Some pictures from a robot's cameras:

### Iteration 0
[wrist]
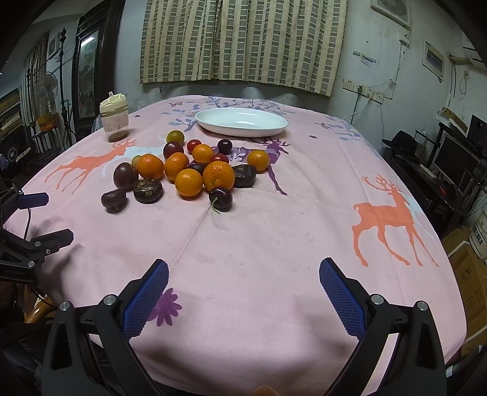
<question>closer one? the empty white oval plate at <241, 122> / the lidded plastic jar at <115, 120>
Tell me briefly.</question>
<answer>the lidded plastic jar</answer>

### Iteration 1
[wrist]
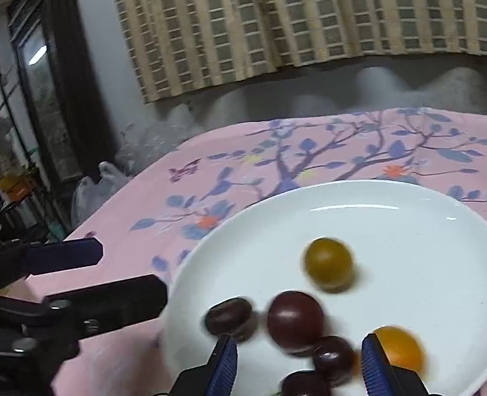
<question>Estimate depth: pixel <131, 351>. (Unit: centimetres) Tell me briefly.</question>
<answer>Close to 24.2 cm.</answer>
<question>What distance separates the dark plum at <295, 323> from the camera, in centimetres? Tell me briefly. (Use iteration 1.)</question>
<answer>It's roughly 16.8 cm from the lens.</answer>
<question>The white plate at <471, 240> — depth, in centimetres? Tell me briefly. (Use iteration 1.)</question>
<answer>19.8 cm, roughly.</answer>
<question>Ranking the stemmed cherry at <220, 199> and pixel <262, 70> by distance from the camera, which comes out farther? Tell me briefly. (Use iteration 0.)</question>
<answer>Probably pixel <262, 70>.</answer>
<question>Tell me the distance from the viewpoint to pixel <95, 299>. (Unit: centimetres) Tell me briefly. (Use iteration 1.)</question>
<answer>Its depth is about 10.4 cm.</answer>
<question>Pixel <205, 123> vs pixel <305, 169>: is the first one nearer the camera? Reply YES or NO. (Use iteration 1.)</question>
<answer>NO.</answer>
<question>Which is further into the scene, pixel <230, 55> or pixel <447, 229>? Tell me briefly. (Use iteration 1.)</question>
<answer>That would be pixel <230, 55>.</answer>
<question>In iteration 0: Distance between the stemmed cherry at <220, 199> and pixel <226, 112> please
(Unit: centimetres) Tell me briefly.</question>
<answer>44.4 cm</answer>
